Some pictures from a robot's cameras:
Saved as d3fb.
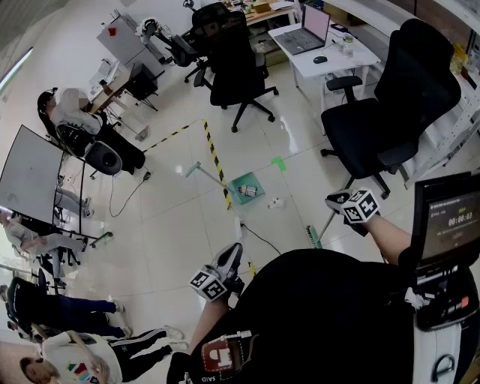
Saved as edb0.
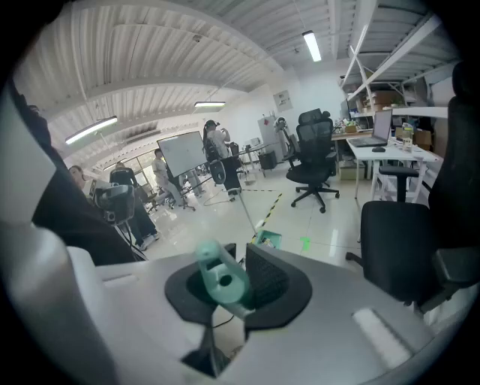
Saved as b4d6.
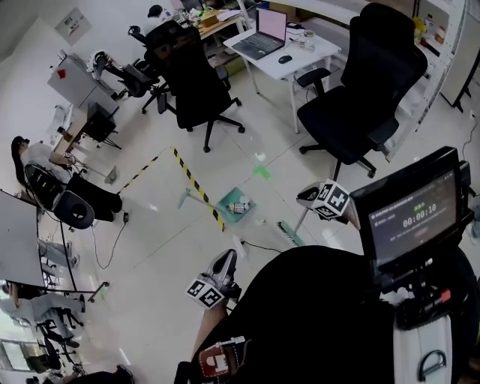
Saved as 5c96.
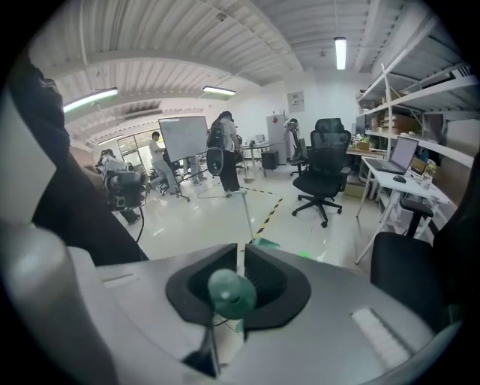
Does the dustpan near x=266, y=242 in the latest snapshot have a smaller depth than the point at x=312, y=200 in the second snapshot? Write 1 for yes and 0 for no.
1
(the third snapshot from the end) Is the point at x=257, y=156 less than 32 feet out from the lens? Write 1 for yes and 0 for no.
1
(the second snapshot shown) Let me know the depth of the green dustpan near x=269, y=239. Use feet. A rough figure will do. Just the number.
4
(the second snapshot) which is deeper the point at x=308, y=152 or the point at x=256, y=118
point at x=256, y=118
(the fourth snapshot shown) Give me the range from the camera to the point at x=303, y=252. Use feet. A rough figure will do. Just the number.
3
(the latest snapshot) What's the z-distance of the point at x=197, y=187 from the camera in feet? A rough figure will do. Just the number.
10
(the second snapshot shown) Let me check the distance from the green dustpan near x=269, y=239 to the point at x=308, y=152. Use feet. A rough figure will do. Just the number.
4
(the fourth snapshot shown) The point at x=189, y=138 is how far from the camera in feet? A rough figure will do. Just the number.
8
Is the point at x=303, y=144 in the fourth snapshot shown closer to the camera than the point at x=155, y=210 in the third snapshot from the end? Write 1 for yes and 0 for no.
1
